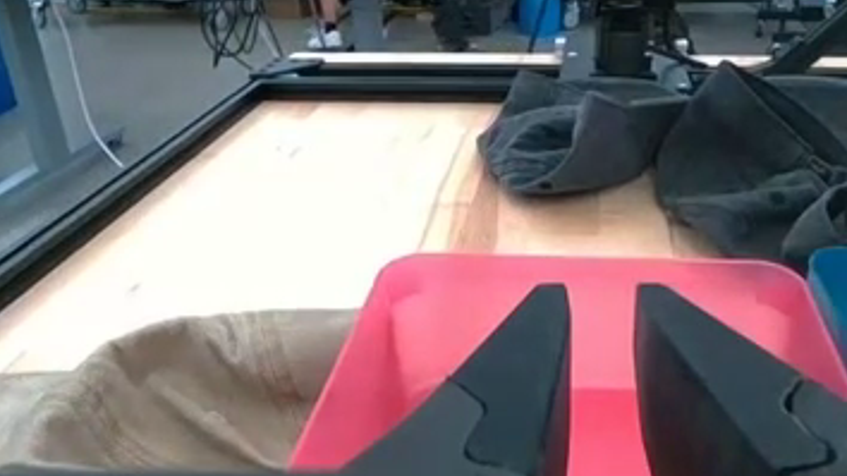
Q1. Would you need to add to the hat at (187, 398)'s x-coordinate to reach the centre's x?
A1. yes

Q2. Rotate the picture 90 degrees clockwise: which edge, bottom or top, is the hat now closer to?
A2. top

